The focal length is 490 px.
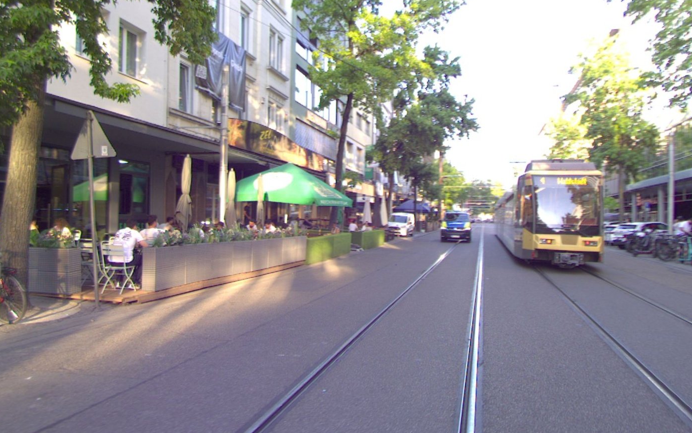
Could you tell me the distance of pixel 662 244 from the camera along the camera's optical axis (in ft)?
72.4

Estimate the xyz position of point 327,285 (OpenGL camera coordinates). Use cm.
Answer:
(-41, -138, -1021)

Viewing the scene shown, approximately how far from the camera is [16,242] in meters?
7.03

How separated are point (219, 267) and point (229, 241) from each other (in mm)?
618

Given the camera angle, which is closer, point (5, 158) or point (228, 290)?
point (5, 158)

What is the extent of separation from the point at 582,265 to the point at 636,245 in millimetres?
12005

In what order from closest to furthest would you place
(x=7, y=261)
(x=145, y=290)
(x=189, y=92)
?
(x=7, y=261) < (x=145, y=290) < (x=189, y=92)

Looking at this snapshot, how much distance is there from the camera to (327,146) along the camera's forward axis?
35.6 meters

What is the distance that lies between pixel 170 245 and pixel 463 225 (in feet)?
81.9

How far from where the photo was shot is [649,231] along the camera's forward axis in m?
24.0

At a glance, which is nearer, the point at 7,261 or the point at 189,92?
the point at 7,261

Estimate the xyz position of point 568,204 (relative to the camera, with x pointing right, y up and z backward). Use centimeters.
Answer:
(872, 44, -1961)

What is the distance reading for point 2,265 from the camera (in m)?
6.83

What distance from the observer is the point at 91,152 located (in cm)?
768

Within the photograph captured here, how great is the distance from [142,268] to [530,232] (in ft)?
36.0

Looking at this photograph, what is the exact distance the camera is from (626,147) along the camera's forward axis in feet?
103

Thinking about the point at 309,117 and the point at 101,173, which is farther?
the point at 309,117

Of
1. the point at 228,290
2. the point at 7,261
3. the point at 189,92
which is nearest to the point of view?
the point at 7,261

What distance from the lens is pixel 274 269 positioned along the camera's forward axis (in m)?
13.2

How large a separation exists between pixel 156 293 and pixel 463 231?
2533cm

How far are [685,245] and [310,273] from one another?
640 inches

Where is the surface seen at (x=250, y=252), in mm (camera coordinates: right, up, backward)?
(-2423, -875, -12297)

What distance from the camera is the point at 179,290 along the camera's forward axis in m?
9.41
